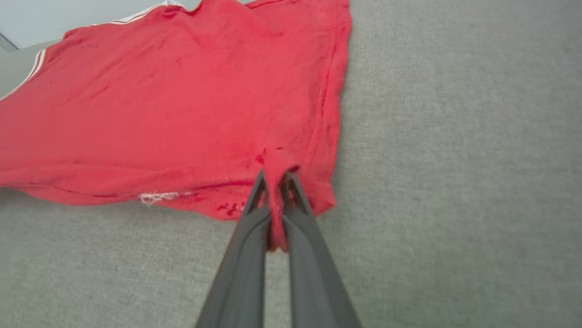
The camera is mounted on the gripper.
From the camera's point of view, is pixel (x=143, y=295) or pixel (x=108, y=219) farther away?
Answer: Pixel (x=108, y=219)
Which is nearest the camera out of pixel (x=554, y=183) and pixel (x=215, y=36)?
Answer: Pixel (x=554, y=183)
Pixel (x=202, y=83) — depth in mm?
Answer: 222 millimetres
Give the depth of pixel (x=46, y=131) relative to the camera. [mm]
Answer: 224 millimetres
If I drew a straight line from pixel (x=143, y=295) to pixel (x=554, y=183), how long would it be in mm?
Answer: 233 millimetres
